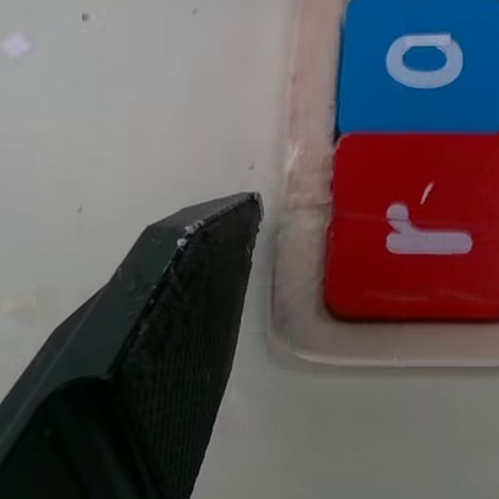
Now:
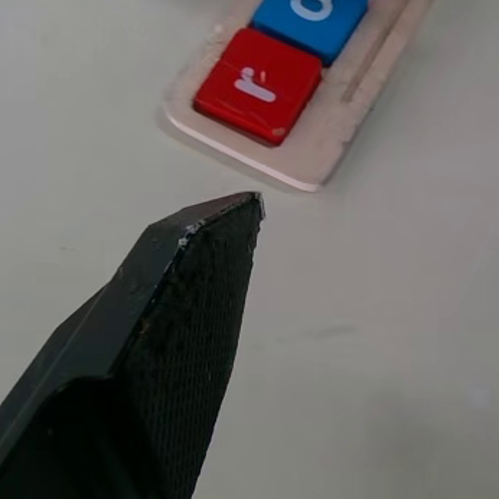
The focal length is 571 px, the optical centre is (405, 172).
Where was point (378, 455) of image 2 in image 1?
out of view
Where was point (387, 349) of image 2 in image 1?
out of view
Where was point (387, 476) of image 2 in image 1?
out of view
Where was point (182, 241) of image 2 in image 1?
on the gripper
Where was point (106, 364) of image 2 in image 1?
on the gripper
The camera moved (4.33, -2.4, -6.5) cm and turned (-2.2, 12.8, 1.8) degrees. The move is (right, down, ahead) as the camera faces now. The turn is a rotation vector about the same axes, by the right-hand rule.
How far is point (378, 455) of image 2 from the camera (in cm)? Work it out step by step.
Same point in image 1: out of view, so can't triangulate
Estimated depth ≈ 14.3 cm
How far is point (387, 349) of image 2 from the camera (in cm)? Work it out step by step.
Same point in image 1: out of view, so can't triangulate
Estimated depth ≈ 15.7 cm
